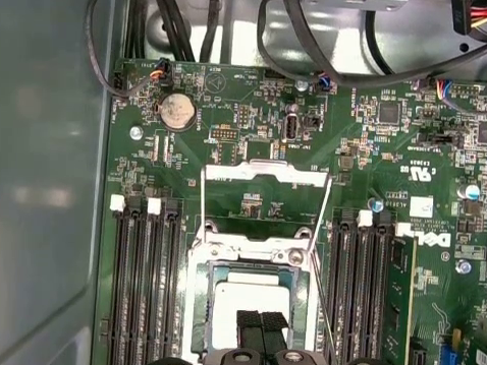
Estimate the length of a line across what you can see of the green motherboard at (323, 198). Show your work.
Physical span ≈ 15.2 cm
Opposite edges: (323, 350), (324, 83)
Span in pixels = √((324 − 323)² + (350 − 83)²) = 267 px
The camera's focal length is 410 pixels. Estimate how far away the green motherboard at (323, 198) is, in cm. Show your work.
Distance = focal length × physical span / span in pixels = 410 × 15.2 / 267 = 23.3 cm
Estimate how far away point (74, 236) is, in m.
0.207
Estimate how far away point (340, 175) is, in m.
0.234
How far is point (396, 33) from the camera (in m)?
0.248
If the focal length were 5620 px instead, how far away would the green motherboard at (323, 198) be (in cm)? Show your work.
Distance = focal length × physical span / span in pixels = 5620 × 15.2 / 267 = 319.9 cm
